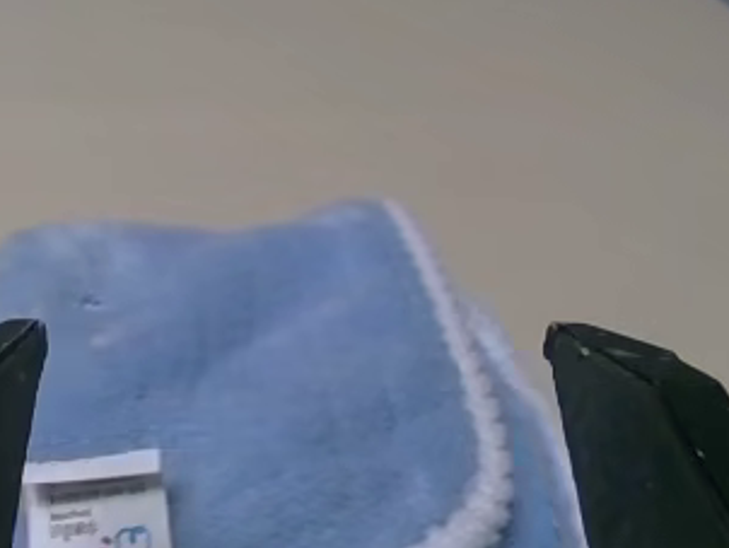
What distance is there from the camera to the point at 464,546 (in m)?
0.17

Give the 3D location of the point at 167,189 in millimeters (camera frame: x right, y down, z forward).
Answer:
(-77, -33, 364)

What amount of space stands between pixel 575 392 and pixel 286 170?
278 millimetres

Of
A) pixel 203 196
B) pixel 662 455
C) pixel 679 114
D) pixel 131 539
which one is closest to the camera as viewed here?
pixel 662 455

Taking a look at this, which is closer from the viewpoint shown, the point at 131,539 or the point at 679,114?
the point at 131,539

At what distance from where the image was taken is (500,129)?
444 mm

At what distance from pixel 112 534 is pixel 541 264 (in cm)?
22.0

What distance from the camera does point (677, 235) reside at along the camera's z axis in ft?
1.22

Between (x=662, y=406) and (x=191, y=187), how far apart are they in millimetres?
284

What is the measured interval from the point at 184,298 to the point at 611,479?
4.95 inches

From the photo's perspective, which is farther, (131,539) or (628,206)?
(628,206)

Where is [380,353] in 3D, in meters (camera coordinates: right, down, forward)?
(0.003, 0.017, 0.197)

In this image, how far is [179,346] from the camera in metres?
0.20

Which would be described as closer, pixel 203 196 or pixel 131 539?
pixel 131 539

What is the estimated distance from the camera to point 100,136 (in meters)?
0.40

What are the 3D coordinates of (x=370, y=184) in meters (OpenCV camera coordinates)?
(0.001, -0.035, 0.383)

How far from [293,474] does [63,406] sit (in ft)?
0.16

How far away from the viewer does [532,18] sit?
0.60 metres

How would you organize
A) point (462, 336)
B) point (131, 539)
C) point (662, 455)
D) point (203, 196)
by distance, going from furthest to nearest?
point (203, 196)
point (462, 336)
point (131, 539)
point (662, 455)

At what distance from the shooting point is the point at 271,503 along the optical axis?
0.532 ft

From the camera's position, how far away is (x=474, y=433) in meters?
0.18

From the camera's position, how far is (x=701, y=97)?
1.648 feet

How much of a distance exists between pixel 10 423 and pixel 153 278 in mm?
122
